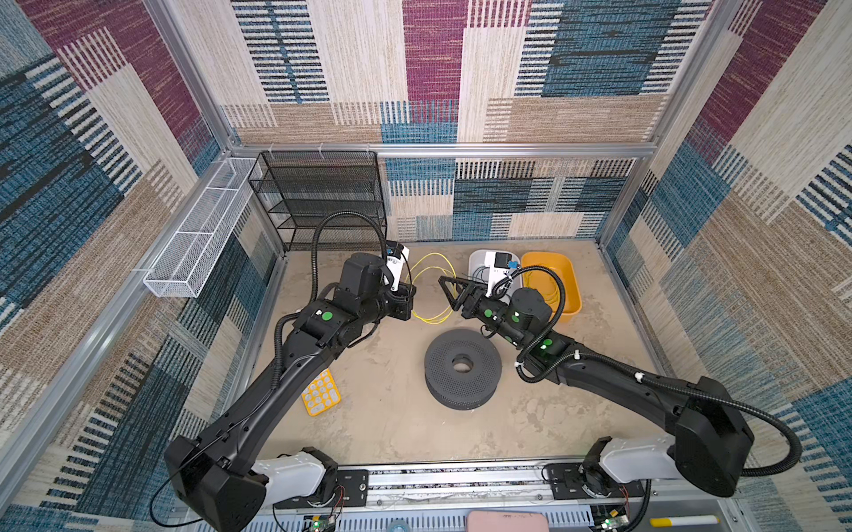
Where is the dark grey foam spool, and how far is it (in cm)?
(463, 390), 81.9 cm
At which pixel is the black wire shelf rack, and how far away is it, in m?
(295, 192), 1.101 m
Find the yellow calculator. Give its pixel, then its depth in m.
(323, 394), 0.867 m
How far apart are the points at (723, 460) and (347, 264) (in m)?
0.56
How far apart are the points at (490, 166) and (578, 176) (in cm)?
29.6
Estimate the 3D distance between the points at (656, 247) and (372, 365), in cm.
90.1
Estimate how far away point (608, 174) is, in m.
1.09
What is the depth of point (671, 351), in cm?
95.0
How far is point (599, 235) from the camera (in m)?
1.27
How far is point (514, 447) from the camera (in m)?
0.80
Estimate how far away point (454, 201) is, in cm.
115.3
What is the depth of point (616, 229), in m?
1.21
